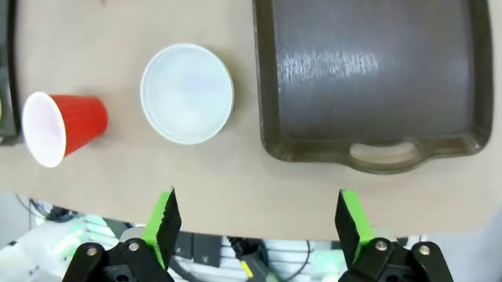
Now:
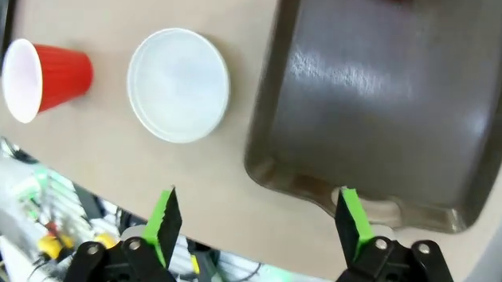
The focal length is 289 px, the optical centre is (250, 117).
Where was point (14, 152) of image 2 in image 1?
[47, 215]
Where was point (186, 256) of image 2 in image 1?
[237, 265]
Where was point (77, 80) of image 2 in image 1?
[95, 120]
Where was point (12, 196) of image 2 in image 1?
[54, 256]
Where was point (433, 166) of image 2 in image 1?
[433, 99]
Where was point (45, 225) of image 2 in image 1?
hidden
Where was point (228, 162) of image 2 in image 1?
[250, 152]
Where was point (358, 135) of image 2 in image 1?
[356, 92]
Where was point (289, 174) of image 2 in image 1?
[307, 145]
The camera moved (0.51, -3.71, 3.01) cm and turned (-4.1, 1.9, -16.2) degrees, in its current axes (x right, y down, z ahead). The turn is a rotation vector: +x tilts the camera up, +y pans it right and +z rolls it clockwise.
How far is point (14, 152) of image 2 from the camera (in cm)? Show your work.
Same point in image 1: (47, 215)
Lens distortion: too large to triangulate
Depth by eye ≈ 58.3 cm
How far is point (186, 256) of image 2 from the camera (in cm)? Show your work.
Same point in image 1: (237, 265)
Lens distortion: too large to triangulate
Depth by eye ≈ 54.9 cm
